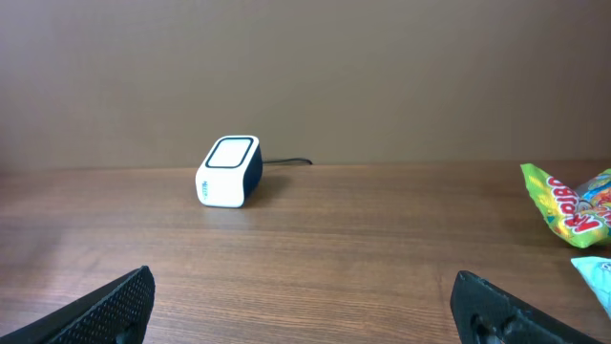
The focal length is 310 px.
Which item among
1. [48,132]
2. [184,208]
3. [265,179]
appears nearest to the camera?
[184,208]

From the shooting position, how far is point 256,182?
570 mm

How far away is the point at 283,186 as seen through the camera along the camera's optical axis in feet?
1.873

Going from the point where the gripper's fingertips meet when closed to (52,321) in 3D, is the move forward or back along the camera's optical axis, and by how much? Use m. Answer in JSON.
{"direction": "back", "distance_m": 0.033}

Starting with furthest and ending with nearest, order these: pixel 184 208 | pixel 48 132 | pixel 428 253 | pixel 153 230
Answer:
pixel 48 132, pixel 184 208, pixel 153 230, pixel 428 253

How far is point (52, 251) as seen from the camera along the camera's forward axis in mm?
462

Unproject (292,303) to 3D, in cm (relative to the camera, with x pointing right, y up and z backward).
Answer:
(-1.1, -14.0, -32.8)

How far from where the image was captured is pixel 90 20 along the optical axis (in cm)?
60.0

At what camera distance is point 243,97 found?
614 millimetres

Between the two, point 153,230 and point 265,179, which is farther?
point 265,179

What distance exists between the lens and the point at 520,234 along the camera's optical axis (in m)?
0.384

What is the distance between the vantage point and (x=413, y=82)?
0.542m

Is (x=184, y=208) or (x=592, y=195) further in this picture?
(x=184, y=208)

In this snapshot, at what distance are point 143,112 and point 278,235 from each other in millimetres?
446

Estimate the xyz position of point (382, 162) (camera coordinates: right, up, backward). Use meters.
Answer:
(0.159, 0.016, -0.619)

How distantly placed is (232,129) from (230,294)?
0.383 meters

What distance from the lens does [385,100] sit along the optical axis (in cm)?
56.4

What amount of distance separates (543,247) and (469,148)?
0.251 meters

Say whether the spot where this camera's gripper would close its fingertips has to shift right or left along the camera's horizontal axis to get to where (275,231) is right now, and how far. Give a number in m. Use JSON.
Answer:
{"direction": "left", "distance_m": 0.039}

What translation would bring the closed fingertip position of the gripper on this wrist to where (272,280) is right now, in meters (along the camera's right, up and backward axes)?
(-0.035, -0.093, -0.267)

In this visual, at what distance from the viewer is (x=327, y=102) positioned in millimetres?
586

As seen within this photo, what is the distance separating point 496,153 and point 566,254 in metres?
0.263

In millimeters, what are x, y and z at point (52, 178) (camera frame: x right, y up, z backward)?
(-609, -18, -745)

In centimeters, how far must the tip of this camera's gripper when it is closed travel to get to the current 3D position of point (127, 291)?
4.8

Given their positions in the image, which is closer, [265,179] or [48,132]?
[265,179]

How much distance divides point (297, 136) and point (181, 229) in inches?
11.11

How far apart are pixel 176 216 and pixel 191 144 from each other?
8.61 inches
